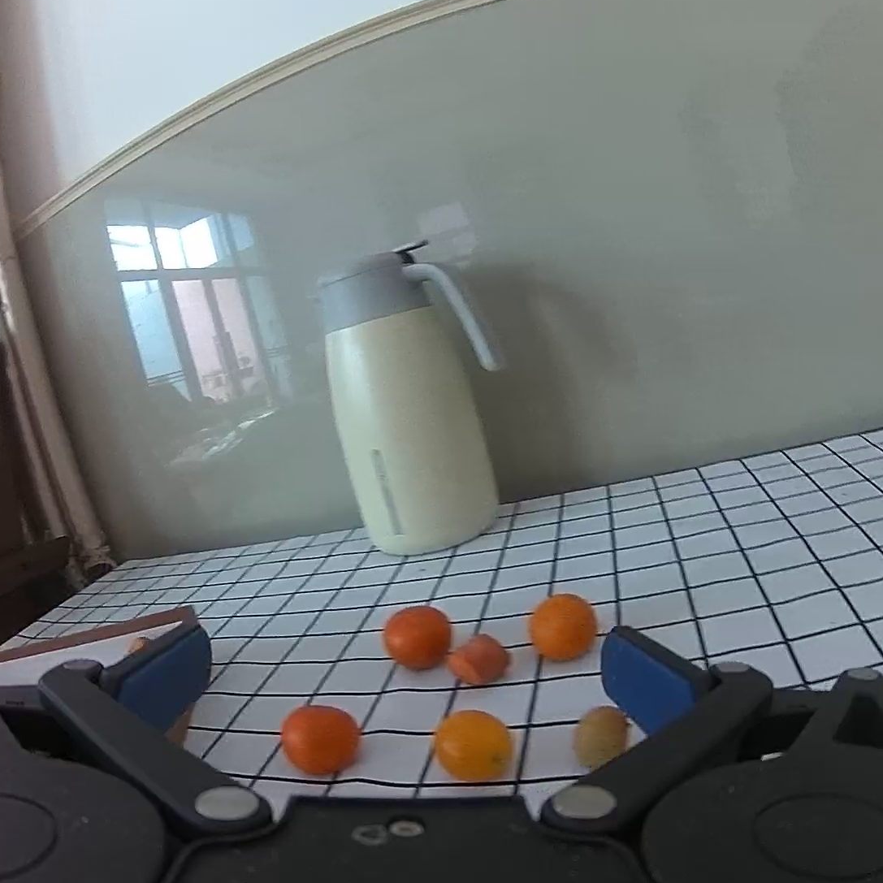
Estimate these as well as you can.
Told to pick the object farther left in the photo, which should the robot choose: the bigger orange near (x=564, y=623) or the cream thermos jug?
The cream thermos jug.
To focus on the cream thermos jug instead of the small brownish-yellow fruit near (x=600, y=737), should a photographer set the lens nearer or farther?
Farther.
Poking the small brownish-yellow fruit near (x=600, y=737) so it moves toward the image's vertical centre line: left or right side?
Right.
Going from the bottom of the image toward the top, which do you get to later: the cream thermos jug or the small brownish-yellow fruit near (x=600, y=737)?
The cream thermos jug.
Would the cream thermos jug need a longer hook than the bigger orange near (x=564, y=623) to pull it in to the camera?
Yes.
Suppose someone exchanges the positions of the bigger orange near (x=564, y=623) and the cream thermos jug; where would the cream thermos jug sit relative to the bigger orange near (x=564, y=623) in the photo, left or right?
Right.
